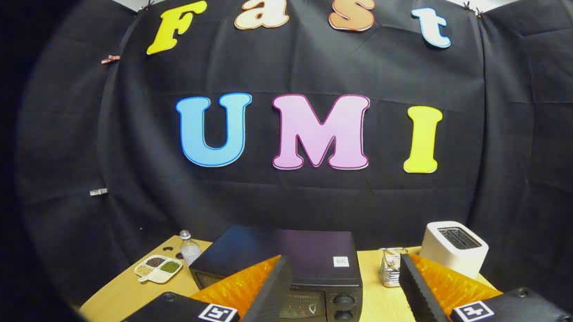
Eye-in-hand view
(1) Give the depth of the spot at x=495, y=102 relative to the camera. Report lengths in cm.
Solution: 73.6 centimetres.
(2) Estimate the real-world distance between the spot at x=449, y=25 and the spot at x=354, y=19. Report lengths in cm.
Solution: 54.8 centimetres.
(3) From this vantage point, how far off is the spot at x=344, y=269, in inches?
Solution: 14.2 inches.
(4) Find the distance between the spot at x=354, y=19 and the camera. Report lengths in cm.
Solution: 80.9 centimetres.
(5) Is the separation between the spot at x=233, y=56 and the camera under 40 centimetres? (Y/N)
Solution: N.
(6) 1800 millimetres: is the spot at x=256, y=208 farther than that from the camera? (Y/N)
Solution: N.
